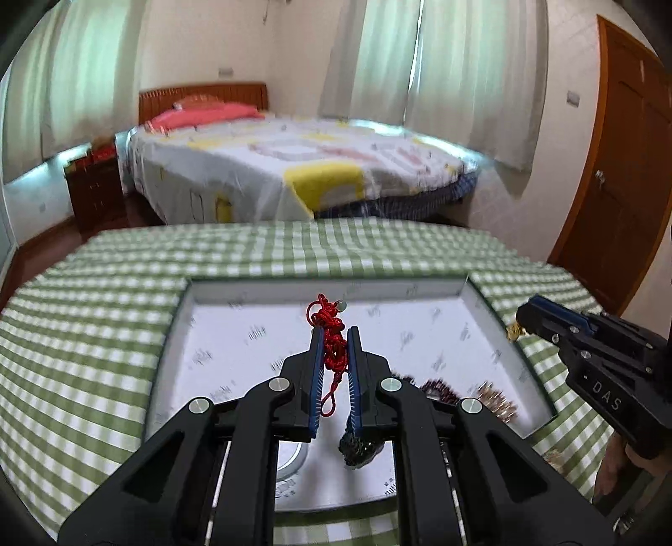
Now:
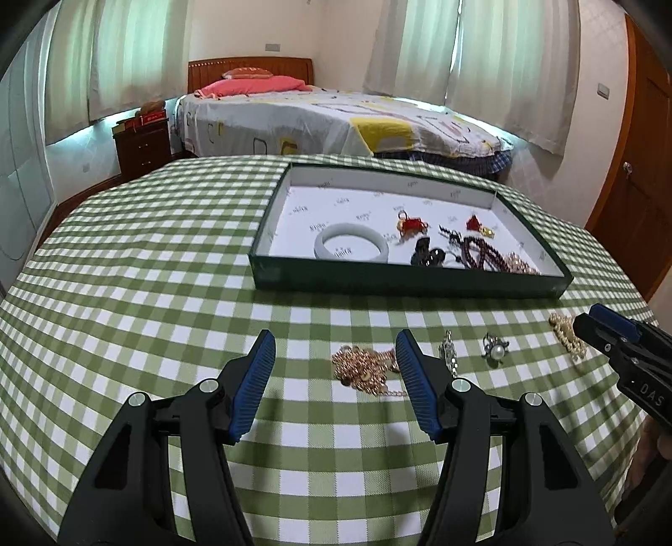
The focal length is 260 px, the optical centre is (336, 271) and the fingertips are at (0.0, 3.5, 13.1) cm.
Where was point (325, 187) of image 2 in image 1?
[238, 304]
